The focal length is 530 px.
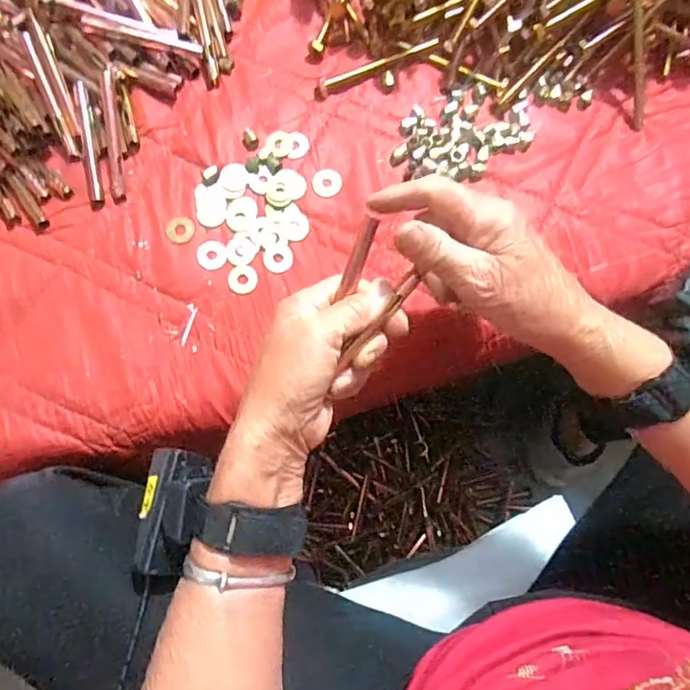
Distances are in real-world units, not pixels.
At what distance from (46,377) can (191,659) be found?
0.712ft

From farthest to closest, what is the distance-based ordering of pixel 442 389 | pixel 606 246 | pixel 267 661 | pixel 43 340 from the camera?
pixel 442 389 > pixel 606 246 > pixel 43 340 > pixel 267 661

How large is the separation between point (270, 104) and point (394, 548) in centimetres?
55.8

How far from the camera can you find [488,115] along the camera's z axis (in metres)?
0.440

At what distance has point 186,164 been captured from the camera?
416 millimetres

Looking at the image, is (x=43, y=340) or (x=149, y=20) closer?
(x=43, y=340)

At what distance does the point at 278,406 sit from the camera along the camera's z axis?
0.924ft

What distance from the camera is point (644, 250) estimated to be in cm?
42.0

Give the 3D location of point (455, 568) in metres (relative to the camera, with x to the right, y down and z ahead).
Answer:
(0.102, 0.207, 0.486)

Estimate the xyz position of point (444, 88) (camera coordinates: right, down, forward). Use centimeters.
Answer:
(8.0, -20.8, 44.5)

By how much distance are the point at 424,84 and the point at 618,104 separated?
0.520ft

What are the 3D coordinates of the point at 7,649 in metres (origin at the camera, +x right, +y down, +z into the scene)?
(-0.192, 0.173, 0.286)

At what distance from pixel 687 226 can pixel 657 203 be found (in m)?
0.028

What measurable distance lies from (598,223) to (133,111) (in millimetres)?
374

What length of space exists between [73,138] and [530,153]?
1.163 ft

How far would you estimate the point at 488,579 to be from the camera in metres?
0.482

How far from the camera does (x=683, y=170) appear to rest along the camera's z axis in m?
0.430

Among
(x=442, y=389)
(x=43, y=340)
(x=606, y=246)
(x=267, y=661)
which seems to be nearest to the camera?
(x=267, y=661)

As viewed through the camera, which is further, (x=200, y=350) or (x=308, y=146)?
(x=308, y=146)

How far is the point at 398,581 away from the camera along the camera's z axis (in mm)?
472

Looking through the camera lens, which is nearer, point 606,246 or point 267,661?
point 267,661

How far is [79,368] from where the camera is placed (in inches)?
14.49

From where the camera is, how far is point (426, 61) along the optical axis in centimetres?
44.9
